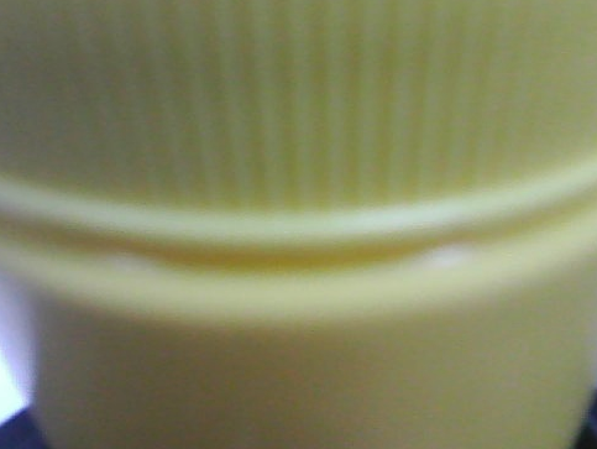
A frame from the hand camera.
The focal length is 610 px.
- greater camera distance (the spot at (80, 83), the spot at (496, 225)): spot at (496, 225)
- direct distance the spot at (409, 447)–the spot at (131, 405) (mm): 28
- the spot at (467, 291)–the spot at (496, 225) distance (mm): 17
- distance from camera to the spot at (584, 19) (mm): 60
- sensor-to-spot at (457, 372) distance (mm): 60
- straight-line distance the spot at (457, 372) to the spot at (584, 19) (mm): 37
